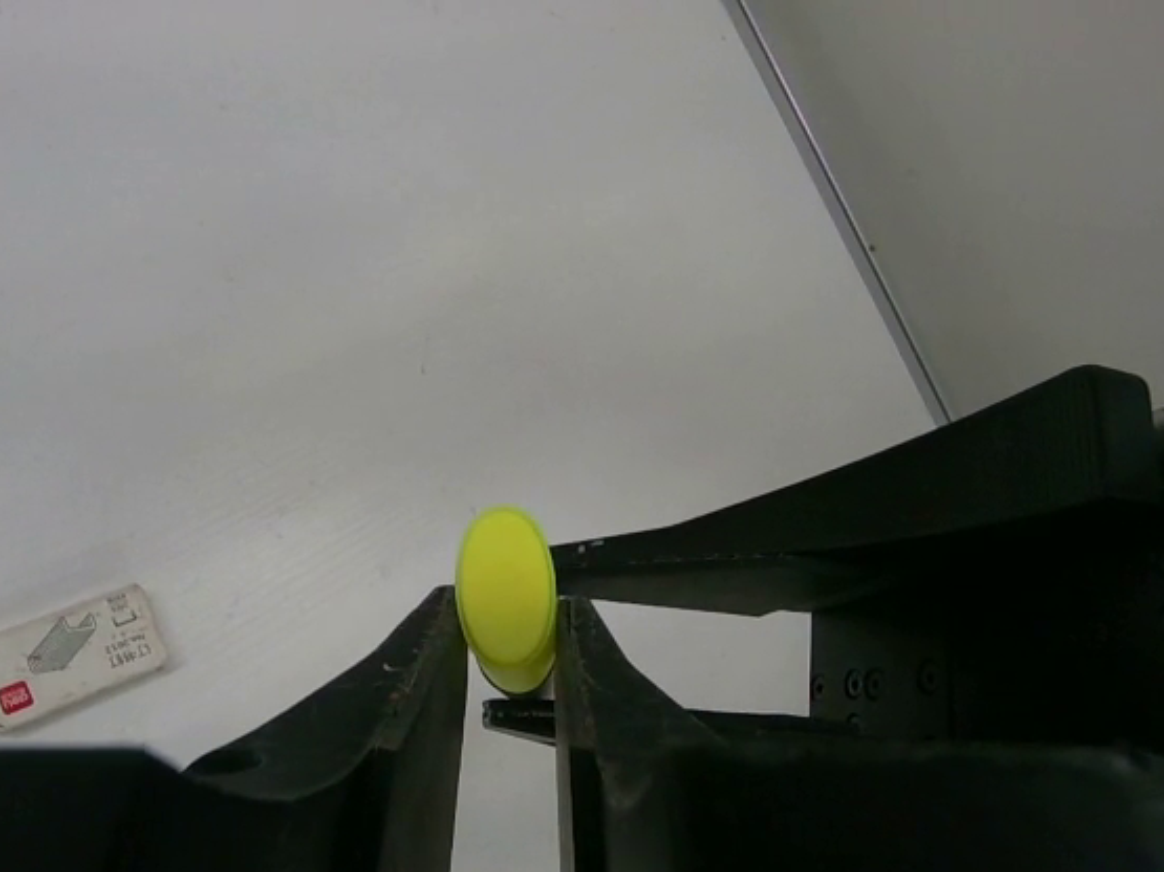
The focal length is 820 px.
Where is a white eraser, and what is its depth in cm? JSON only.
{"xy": [36, 669], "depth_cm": 25.5}
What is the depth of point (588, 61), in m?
0.495
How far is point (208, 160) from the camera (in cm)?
34.4
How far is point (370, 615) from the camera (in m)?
0.337
